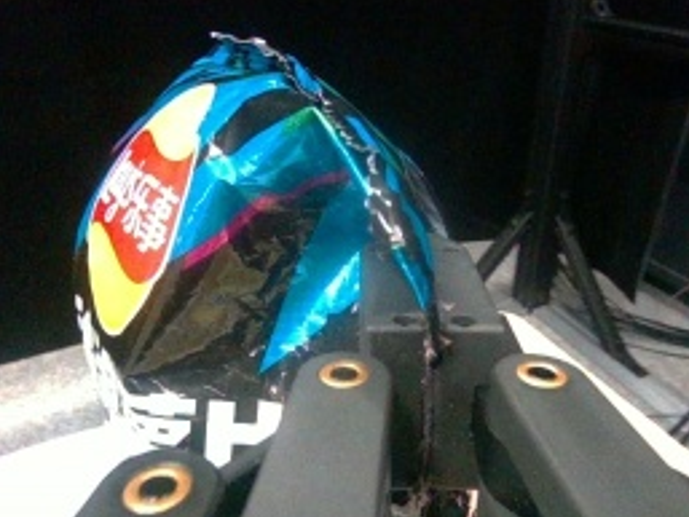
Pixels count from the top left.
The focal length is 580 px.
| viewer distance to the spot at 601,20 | 122.9 centimeters |
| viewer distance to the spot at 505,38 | 127.9 centimeters |
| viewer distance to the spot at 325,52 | 111.9 centimeters |
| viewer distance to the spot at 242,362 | 12.5 centimeters |
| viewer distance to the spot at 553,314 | 153.6 centimeters |
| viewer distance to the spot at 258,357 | 12.3 centimeters |
